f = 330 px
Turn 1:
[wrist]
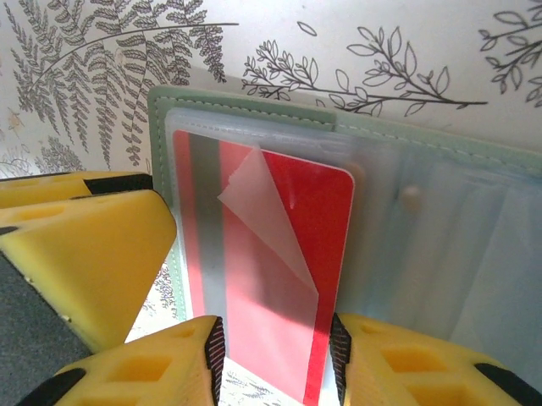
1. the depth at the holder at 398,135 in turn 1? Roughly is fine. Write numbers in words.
Seven centimetres
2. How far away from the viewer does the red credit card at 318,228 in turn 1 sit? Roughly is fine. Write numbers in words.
Eight centimetres
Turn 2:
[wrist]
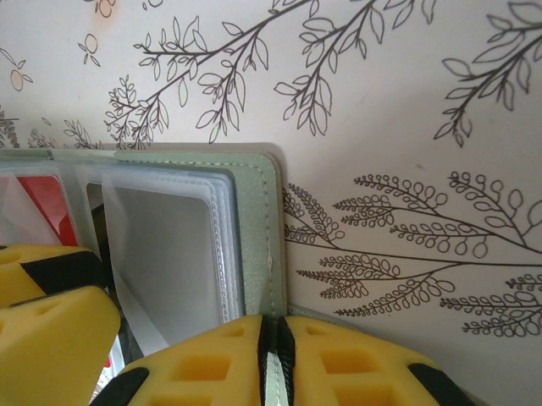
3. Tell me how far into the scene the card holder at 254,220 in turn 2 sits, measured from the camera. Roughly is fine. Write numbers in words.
Nine centimetres
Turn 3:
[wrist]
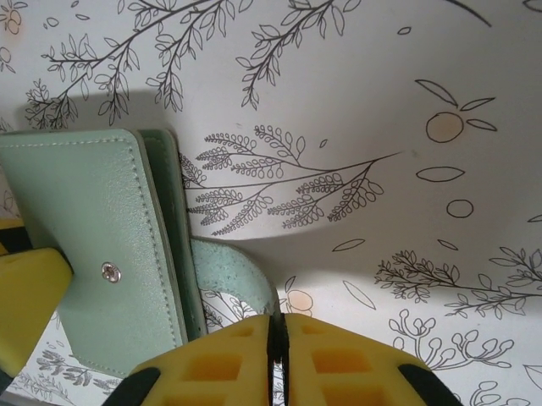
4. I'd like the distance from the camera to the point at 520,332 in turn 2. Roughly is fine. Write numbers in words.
Six centimetres
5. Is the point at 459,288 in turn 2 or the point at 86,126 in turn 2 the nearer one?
The point at 459,288 in turn 2
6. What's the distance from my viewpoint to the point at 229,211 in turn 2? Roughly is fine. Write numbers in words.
Nine centimetres
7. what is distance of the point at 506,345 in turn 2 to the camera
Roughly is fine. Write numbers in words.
Seven centimetres
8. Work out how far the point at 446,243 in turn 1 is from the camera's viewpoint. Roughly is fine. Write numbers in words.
Eight centimetres
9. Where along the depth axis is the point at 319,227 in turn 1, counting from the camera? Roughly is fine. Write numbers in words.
Eight centimetres
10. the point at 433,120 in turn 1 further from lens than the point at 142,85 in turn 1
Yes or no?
No
